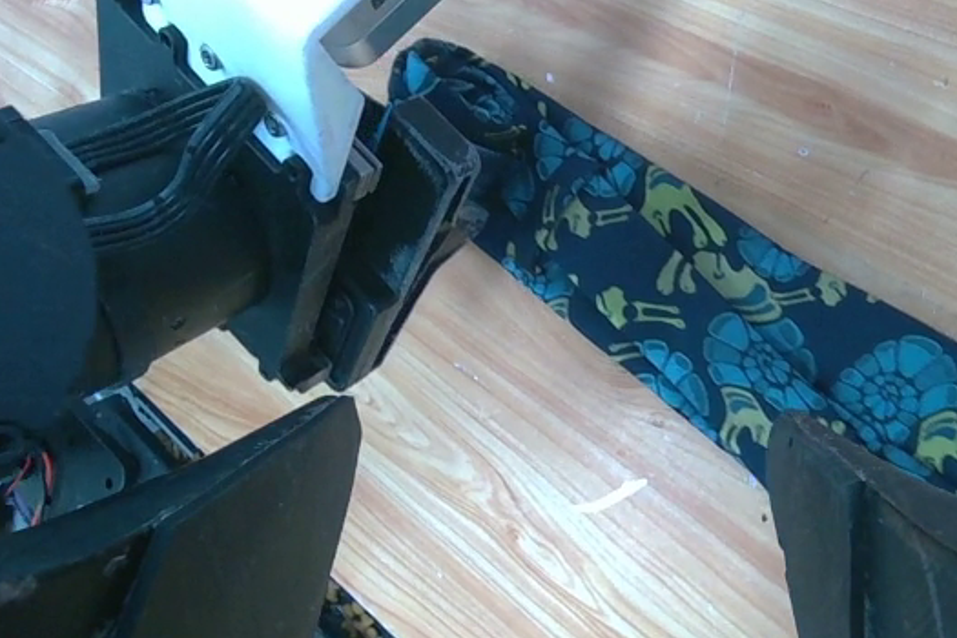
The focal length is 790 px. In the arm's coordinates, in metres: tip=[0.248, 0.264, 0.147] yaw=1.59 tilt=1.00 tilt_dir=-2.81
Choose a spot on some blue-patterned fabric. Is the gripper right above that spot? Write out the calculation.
Blue-patterned fabric: pixel (739, 329)
Spot straight below the gripper: (738, 395)
Error right in the image ≈ 0.000 m
Error up in the image ≈ 0.022 m
Image right, in the arm's axes = (cos(yaw), sin(yaw)) = (cos(1.59), sin(1.59)) = (-0.019, 1.000)
Image up, in the arm's axes = (-sin(yaw), cos(yaw)) = (-1.000, -0.019)
Move = error right · image right + error up · image up = 0.000 · (-0.019, 1.000) + 0.022 · (-1.000, -0.019) = (-0.022, 0.000) m
Target = tip + move = (0.248, 0.264) + (-0.022, 0.000) = (0.226, 0.264) m
Length of the move = √((-0.022)² + 0.000²) = 0.022 m
Lined up (within 0.02 m)? 0.022 ≥ 0.02, so no
